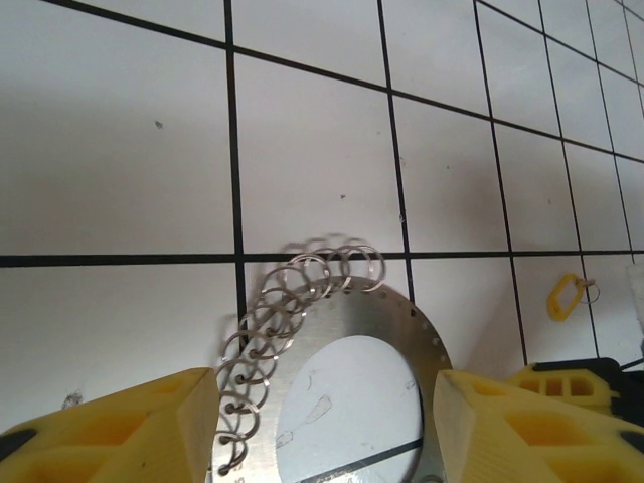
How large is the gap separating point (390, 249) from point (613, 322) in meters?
0.26

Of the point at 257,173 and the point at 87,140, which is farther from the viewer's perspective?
the point at 257,173

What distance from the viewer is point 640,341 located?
0.36m

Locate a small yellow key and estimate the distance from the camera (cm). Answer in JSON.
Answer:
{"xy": [566, 298], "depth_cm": 30.6}

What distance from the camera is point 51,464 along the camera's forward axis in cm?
5.9

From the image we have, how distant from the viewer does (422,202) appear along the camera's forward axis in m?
0.24

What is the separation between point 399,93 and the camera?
0.801 feet

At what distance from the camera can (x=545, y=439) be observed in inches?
2.73

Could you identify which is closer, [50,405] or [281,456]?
[50,405]

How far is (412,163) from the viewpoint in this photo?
24.0cm

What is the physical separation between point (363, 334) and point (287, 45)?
153mm

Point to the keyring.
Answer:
[321,287]

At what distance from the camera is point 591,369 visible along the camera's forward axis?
195 millimetres

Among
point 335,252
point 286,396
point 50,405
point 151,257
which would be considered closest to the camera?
point 50,405

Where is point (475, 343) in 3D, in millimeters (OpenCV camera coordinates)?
(96, 62, 245)

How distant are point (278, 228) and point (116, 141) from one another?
0.08 meters

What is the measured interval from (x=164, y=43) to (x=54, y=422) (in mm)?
158

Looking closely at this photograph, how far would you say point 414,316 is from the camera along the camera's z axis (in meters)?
0.22

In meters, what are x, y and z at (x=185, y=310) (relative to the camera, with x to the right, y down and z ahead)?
(-0.054, 0.027, 0.158)
